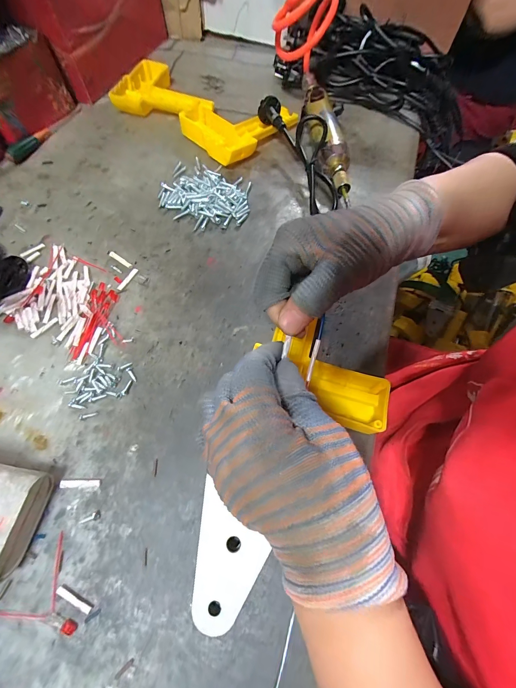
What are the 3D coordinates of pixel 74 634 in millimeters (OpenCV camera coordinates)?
(-118, 187, 186)

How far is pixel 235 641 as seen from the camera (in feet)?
0.60

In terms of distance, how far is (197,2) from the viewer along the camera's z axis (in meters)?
0.50

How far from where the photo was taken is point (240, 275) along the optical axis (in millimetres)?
313

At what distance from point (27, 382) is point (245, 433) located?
23.2 cm

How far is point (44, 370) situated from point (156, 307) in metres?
0.11

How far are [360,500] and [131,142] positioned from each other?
19.54 inches

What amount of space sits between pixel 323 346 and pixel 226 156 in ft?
0.91

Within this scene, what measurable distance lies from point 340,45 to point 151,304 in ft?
1.71

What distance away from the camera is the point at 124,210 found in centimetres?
35.2

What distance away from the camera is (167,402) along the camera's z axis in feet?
0.83

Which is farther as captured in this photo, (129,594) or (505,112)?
(505,112)

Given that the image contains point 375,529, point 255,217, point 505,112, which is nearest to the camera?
point 375,529

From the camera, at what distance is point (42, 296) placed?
29.4 cm

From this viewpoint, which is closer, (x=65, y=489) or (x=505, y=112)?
(x=65, y=489)

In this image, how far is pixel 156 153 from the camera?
0.39 meters

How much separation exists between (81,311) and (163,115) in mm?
346

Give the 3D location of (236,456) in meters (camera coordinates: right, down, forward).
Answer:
(-0.010, 0.053, 0.137)

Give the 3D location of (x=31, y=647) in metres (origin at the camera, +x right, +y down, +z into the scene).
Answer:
(-0.144, 0.193, 0.184)

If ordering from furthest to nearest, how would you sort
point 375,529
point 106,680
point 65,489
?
point 65,489 → point 106,680 → point 375,529

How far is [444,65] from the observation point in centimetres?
45.7

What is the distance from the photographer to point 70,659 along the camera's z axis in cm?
18.1

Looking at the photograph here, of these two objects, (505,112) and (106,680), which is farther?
(505,112)
